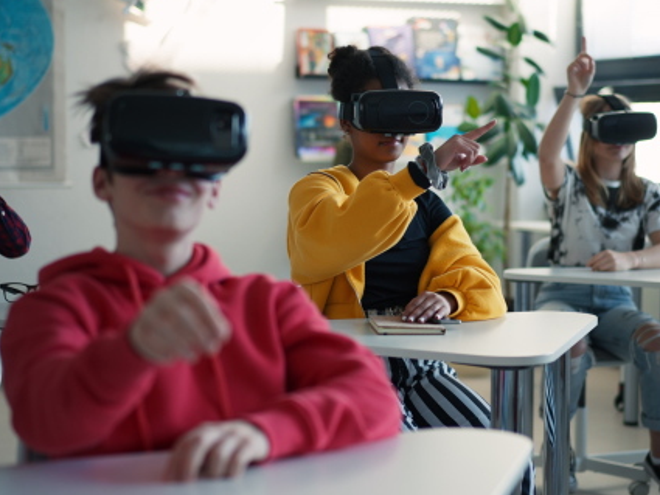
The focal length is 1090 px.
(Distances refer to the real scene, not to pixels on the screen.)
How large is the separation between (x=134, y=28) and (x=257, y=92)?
0.67 m

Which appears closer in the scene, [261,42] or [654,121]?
[654,121]

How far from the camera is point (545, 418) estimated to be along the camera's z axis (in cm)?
236

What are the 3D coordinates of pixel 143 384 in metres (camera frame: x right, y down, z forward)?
(-0.18, 0.13, 1.05)

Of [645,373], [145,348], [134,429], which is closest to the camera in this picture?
[145,348]

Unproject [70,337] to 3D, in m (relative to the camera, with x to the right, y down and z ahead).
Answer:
(-0.27, 0.09, 1.17)

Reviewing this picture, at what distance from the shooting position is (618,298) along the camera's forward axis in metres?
3.41

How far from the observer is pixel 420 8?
574 cm

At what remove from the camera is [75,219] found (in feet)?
17.5

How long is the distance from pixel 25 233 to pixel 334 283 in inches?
41.5

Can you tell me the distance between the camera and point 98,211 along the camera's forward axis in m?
5.40

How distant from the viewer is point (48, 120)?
207 inches

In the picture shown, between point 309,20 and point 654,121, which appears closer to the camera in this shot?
point 654,121

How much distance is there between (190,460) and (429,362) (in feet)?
4.20

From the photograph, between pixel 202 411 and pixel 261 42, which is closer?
pixel 202 411

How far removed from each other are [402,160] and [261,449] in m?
4.70

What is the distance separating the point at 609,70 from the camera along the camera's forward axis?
5.71 meters

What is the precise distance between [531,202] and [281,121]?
1472 millimetres

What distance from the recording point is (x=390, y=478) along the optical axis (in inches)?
45.5

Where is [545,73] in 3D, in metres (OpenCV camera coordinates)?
(1.17, -0.94, 5.87)

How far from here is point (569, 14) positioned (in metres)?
5.93

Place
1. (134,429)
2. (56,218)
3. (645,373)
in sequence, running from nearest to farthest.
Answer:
(134,429), (645,373), (56,218)

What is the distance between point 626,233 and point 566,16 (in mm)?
2723
